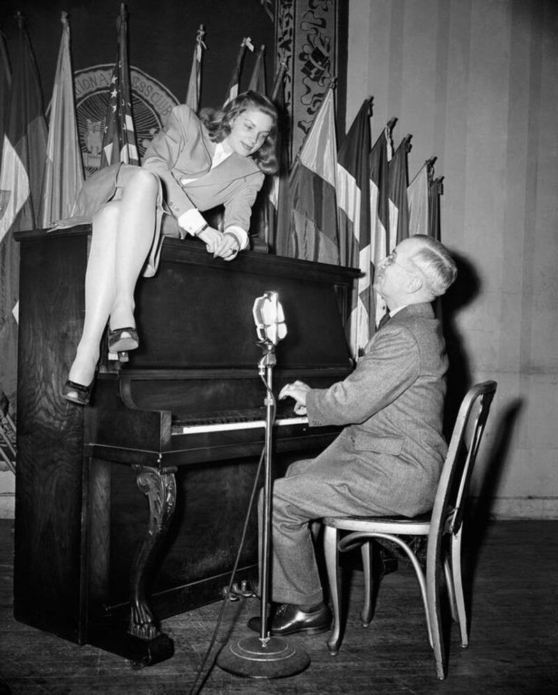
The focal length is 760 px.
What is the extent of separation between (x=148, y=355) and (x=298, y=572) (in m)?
1.02

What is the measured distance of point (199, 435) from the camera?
2766 mm

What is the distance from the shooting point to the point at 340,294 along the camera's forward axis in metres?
4.07

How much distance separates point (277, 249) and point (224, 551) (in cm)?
231

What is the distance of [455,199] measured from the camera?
5.73 metres

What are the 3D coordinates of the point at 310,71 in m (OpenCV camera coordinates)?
(0.23, -1.98, 5.43)

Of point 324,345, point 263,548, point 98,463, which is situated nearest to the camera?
point 263,548

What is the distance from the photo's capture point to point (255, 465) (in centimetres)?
375

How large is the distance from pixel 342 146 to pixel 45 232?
2967 mm

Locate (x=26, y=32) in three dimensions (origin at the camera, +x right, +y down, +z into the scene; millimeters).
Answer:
(-1606, -2002, 4801)

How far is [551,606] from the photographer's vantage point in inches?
140

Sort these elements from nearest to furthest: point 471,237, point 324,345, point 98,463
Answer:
point 98,463 < point 324,345 < point 471,237

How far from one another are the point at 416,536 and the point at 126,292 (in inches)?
60.9

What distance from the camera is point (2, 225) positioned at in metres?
4.76

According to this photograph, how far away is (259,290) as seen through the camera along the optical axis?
3.56 meters

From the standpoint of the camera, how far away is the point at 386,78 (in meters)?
5.63

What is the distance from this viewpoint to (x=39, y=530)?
9.93 ft

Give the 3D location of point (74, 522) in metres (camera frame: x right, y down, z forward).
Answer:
(-0.79, 0.67, 2.90)

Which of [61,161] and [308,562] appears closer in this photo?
[308,562]

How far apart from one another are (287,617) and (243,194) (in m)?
1.88

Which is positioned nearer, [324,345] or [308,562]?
[308,562]

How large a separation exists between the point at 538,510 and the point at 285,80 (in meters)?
3.67

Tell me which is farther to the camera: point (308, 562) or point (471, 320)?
point (471, 320)
